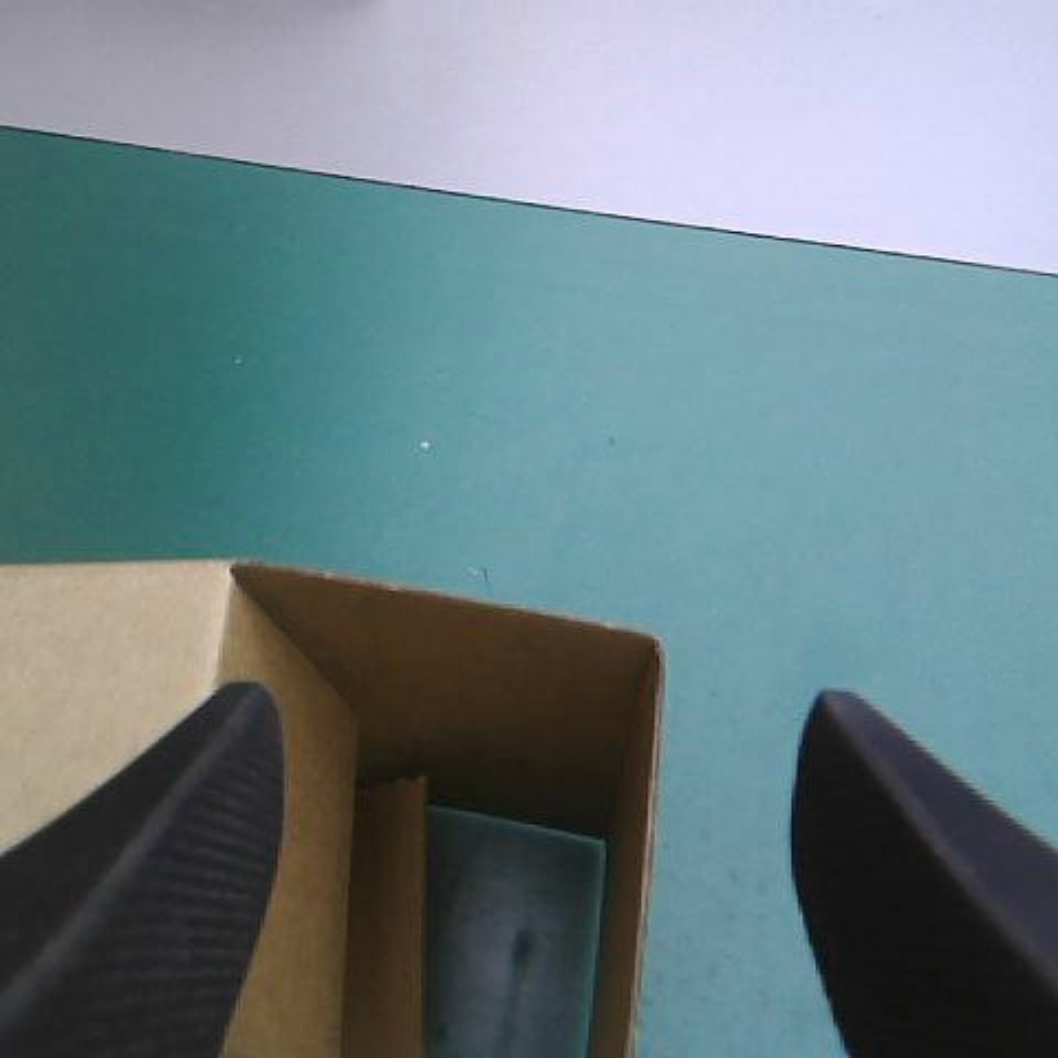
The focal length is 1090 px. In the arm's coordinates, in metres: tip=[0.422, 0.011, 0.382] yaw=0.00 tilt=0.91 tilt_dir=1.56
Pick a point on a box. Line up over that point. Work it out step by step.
Box: pixel (525, 715)
Going straight down, the gripper lands at: (509, 1024)
Gap right in the image ≈ 0.002 m
Gap up in the image ≈ 0.072 m
Image right, in the arm's axes = (cos(yaw), sin(yaw)) = (cos(0.00), sin(0.00)) = (1.000, 0.000)
Image up, in the arm's axes = (-sin(yaw), cos(yaw)) = (0.000, 1.000)
Move = gap right * image right + gap up * image up = 0.002 * (1.000, 0.000) + 0.072 * (0.000, 1.000) = (0.002, 0.072) m
Goal = tip + move = (0.422, 0.011) + (0.002, 0.072) = (0.424, 0.083) m
Length of the move = sqrt(0.002^2 + 0.072^2) = 0.072 m
Lined up already (within 0.02 m)? 0.072 >= 0.02, so no
